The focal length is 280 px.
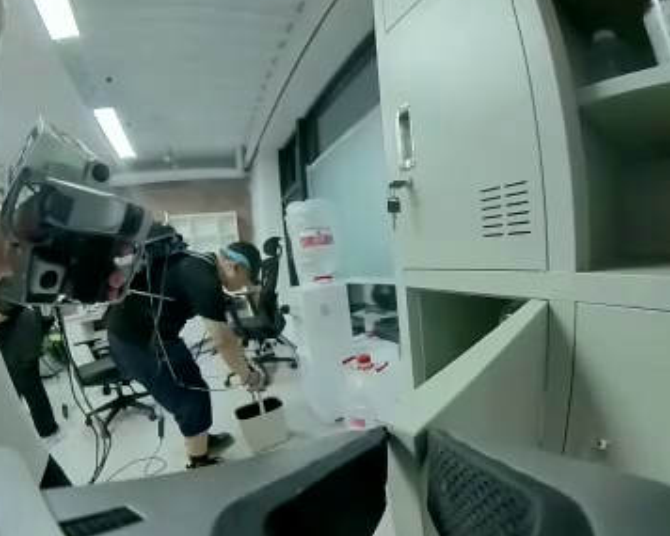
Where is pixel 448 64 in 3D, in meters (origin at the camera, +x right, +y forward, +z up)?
(0.143, 0.340, 0.293)

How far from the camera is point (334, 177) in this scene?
2702mm

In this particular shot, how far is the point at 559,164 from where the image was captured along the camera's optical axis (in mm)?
220

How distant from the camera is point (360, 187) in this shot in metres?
2.236

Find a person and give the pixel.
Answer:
[177,328]

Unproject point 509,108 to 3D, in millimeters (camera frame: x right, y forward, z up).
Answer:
(186, 265, 190)

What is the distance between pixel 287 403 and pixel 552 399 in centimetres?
206.3

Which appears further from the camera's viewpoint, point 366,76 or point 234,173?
point 234,173

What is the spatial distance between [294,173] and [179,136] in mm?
1733

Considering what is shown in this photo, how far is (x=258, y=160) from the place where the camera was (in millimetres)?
4181

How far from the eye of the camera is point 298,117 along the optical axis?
332.3cm

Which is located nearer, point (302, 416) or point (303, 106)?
point (302, 416)

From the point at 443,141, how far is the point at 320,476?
414 millimetres

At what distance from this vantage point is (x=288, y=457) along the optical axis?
0.080 metres

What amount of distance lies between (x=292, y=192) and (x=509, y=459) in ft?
13.055

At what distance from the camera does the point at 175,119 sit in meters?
3.348

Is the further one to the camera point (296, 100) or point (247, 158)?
point (247, 158)

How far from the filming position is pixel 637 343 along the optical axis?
0.510ft
